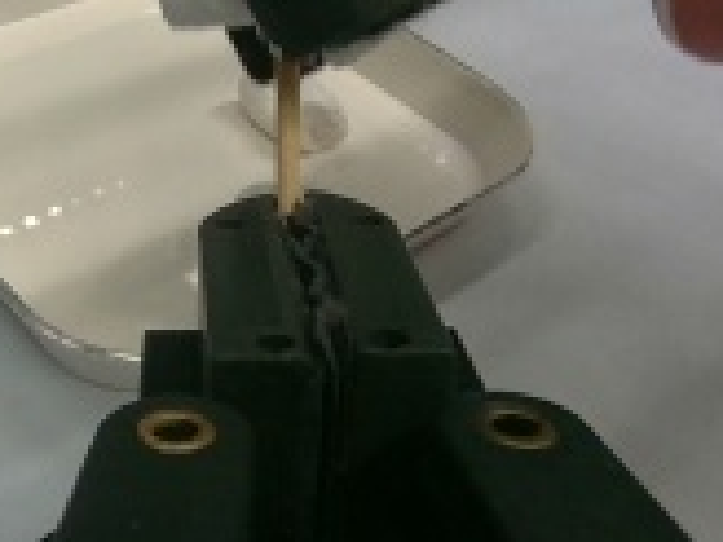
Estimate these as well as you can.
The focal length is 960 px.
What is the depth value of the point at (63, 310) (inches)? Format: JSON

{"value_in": 8.0}

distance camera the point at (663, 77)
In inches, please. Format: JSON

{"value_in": 13.1}

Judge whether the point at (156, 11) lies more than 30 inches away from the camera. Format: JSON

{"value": false}

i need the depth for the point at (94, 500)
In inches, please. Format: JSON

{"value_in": 2.4}

